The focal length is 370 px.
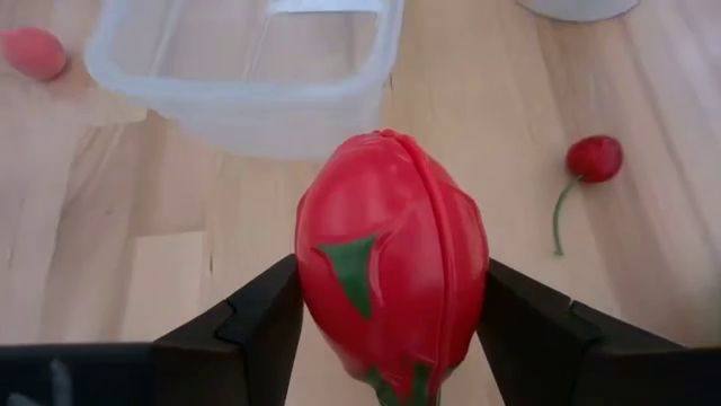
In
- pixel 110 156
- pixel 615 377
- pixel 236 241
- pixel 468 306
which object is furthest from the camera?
pixel 110 156

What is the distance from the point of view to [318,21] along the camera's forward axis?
0.246m

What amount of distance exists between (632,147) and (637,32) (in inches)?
3.16

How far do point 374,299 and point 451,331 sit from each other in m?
0.019

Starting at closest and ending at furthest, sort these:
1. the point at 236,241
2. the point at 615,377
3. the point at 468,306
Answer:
the point at 615,377 → the point at 468,306 → the point at 236,241

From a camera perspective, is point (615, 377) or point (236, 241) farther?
point (236, 241)

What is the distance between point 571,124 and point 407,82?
0.096 m

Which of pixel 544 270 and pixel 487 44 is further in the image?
pixel 487 44

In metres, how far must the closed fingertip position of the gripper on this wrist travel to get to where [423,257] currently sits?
0.032

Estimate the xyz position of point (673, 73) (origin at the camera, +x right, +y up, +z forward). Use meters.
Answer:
(0.179, 0.075, 0.207)

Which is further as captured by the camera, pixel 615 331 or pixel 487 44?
pixel 487 44

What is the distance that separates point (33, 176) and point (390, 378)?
0.861ft

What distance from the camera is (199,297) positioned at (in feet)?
0.622

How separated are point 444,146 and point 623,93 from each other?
107mm

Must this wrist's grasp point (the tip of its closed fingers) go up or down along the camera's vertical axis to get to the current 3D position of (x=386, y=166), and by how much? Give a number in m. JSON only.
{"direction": "up", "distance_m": 0.028}

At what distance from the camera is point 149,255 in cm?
20.1

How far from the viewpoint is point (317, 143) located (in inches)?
7.84

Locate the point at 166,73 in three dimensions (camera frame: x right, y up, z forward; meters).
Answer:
(-0.131, 0.089, 0.245)

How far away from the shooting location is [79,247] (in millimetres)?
207

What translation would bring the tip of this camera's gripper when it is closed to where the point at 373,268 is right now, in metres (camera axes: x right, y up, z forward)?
(-0.008, 0.005, -0.031)

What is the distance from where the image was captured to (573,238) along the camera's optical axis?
0.181 metres

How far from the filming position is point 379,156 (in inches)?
3.47

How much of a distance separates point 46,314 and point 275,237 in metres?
0.130

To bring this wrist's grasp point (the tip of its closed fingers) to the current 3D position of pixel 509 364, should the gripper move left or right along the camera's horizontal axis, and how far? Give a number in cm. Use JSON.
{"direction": "right", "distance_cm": 2.4}

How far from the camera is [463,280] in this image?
80mm

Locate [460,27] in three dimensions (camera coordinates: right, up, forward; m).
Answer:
(0.064, 0.114, 0.233)

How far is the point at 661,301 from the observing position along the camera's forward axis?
0.167 m
